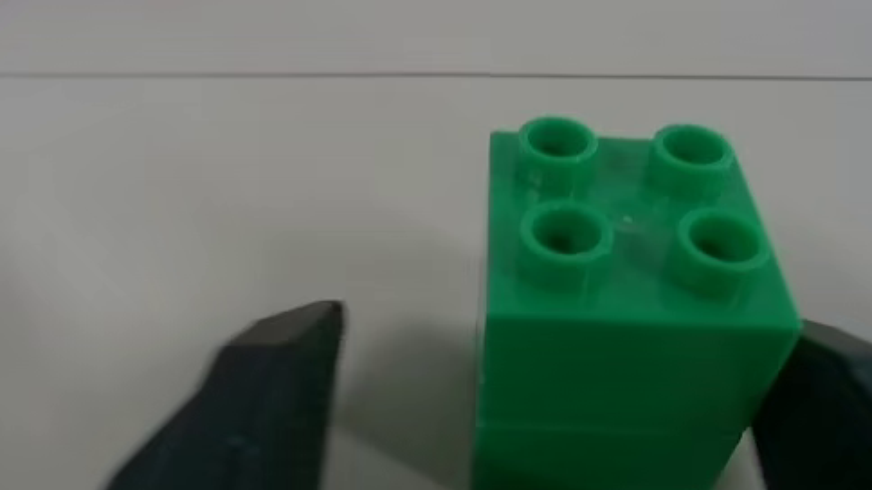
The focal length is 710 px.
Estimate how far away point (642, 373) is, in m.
0.079
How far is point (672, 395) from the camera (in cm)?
8.1
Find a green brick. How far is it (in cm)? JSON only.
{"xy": [633, 334], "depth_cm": 7.5}
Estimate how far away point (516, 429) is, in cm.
8.8
